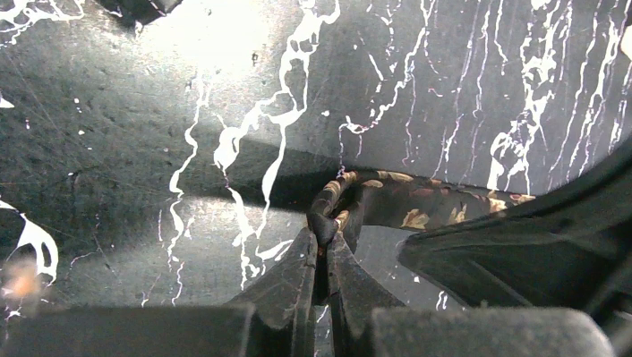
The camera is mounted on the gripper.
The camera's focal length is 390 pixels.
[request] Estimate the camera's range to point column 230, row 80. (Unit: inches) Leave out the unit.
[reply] 7.2
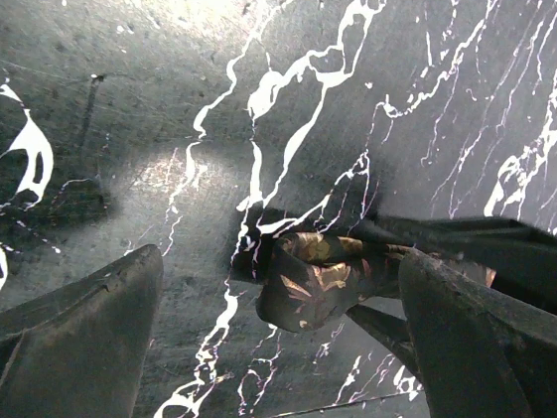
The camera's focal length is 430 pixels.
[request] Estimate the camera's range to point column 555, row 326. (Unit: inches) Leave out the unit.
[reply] 3.1
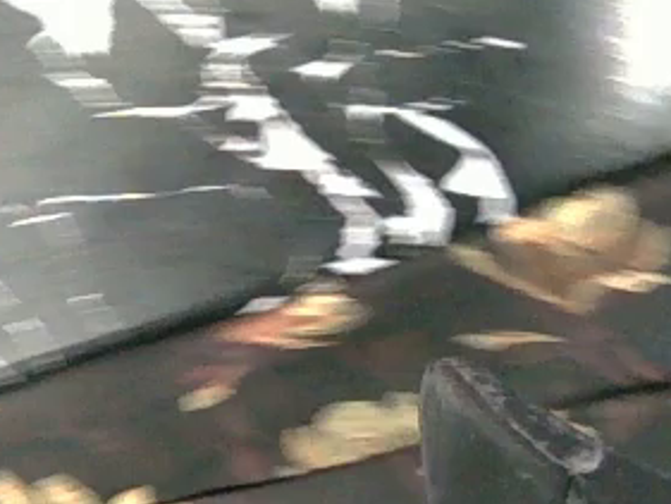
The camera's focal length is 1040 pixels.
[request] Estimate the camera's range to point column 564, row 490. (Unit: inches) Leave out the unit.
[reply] 3.7
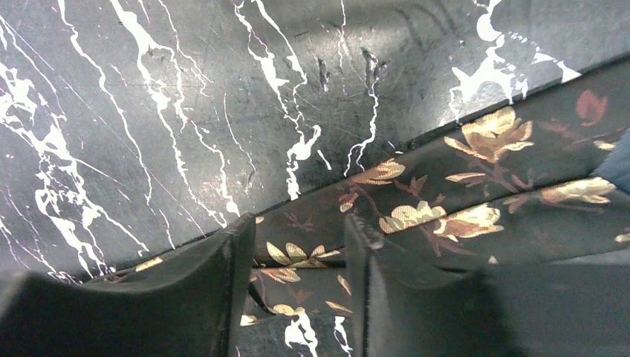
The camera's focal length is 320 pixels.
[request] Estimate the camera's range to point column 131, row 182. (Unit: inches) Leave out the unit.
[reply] 7.8
